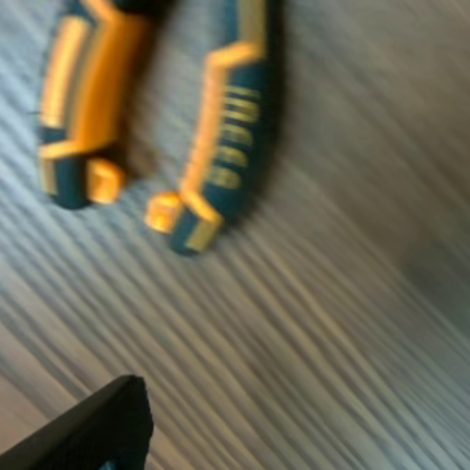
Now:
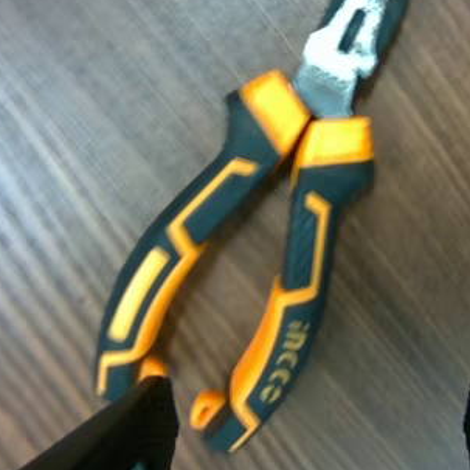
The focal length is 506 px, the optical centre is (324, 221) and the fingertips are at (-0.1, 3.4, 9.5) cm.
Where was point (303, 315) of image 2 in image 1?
[249, 81]
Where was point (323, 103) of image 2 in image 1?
out of view
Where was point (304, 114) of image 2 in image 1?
out of view
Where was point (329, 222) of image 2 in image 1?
out of view
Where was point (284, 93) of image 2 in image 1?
out of view
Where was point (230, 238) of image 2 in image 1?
[165, 16]
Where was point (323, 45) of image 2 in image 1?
out of view
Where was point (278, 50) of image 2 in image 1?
out of view
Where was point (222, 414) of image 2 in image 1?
[184, 215]
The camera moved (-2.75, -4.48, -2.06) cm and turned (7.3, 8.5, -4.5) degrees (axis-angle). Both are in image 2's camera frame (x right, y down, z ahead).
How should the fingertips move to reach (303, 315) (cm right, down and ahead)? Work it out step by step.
In image 1: (249, 81)
Lens distortion: small
Corrected for the turn = (249, 81) rotated by (-7.3, -8.5, 4.5) degrees = (182, 137)
Parallax in y = 137 - 315 = -178 px
Pixels from centre = 137 - 221 = -84 px
Depth = (focal length · move down - pixels from centre · move ahead) / parallax = (506 · (-4.48) - (-84) · (-2.06)) / (-178) = (-2266.88 - 173.04) / (-178) = -2439.92 / (-178) = 13.7 cm
Right of the camera = (x - centre x) · depth / focal length = (303 - 324) · 13.7 / 506 = -0.6 cm
Down from the camera = (y - centre y) · depth / focal length = (315 - 221) · 13.7 / 506 = 2.5 cm
From the fingertips = (right, down, depth) - fingertips = (-0.6, 2.5, 13.7) - (-0.1, 3.4, 9.5) = (-0.5, -0.9, 4.2) cm
Between the fingers? no
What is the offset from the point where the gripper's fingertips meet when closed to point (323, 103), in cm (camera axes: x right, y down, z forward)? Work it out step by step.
In image 1: out of view, so can't triangulate
Estimated depth ≈ 12.8 cm
Right of the camera = (x - centre x) · depth / focal length = (323 - 324) · 12.8 / 506 = 0.0 cm
Down from the camera = (y - centre y) · depth / focal length = (103 - 221) · 12.8 / 506 = -3.0 cm
From the fingertips = (right, down, depth) - fingertips = (0.0, -3.0, 12.8) - (-0.1, 3.4, 9.5) = (0.1, -6.4, 3.3) cm
Between the fingers? no
